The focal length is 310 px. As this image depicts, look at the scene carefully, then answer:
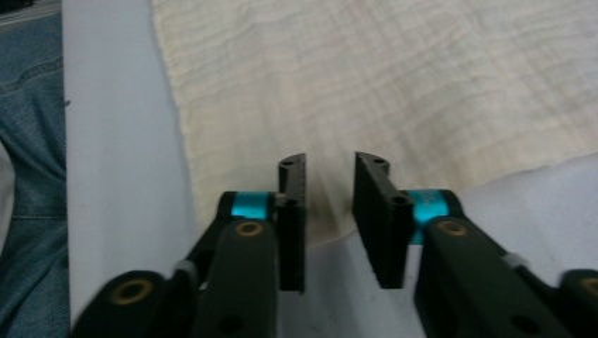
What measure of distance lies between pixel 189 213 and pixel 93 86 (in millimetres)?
85

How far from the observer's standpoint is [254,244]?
0.062 m

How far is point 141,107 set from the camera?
13.6 centimetres

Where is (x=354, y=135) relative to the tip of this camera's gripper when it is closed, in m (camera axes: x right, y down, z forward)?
(0.013, -0.020, 0.010)

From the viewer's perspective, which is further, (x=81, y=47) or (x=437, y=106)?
(x=81, y=47)

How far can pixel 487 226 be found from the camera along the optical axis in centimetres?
10.4

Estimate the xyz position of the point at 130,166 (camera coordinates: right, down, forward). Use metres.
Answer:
(-0.068, -0.001, 0.124)

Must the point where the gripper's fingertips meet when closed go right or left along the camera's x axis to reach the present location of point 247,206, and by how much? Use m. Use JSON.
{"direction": "left", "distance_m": 0.022}

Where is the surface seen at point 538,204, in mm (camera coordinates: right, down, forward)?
(84, 13, 106)

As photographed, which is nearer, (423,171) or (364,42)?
(423,171)

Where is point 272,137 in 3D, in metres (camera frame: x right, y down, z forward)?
(-0.010, -0.013, 0.124)

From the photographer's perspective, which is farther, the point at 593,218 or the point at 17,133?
the point at 17,133

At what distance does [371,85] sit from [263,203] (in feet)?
0.263

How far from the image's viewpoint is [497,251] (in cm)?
6.4

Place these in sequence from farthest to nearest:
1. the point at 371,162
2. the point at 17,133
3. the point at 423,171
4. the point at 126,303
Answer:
the point at 17,133, the point at 423,171, the point at 371,162, the point at 126,303

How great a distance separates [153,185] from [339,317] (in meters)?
0.084

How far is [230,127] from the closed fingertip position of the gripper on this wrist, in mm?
47

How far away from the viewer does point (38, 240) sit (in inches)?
8.66

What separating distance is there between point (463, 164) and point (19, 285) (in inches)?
10.74

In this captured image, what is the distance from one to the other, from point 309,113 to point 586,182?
0.340 feet

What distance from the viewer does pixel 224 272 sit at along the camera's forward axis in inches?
2.17

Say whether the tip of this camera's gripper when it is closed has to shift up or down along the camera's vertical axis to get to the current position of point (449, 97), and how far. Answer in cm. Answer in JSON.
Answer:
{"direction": "up", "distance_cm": 3.6}

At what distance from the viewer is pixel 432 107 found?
0.125 metres

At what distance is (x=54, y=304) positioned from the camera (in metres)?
0.185

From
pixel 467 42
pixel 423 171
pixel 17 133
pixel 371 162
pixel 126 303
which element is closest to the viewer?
pixel 126 303

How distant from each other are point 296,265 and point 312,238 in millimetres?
33

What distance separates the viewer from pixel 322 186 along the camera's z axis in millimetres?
99
